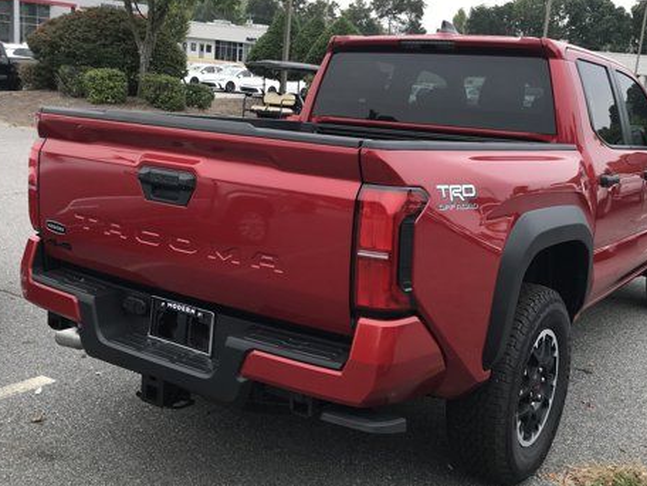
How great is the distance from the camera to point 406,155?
224 cm

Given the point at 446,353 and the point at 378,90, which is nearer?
the point at 446,353

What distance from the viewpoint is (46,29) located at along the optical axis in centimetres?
1988

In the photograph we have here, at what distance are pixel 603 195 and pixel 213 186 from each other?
83.1 inches

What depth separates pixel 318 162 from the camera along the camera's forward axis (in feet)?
7.53

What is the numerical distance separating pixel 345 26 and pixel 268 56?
5302 millimetres

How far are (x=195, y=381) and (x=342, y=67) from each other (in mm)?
2300

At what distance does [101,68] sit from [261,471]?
16962 millimetres

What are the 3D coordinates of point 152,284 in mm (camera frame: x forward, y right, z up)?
(2843, -651, -159)

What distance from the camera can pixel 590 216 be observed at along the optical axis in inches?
136

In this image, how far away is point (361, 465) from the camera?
3.24 meters

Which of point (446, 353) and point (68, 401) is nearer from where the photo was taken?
point (446, 353)

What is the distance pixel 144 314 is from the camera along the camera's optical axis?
2.92 m

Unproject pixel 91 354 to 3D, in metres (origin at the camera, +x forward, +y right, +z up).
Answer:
(2.91, -0.90, -0.43)

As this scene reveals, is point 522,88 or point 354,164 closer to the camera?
point 354,164

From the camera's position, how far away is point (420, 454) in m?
3.35

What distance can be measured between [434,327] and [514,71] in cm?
180

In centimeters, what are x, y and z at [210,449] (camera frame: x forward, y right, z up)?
(332, -50, -92)

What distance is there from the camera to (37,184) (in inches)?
124

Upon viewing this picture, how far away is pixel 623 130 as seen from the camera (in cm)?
418

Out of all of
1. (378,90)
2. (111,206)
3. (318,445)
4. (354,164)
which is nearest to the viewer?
(354,164)

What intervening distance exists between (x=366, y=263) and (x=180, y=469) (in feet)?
4.82

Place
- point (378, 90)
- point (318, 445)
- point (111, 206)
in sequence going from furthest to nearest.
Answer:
point (378, 90) → point (318, 445) → point (111, 206)
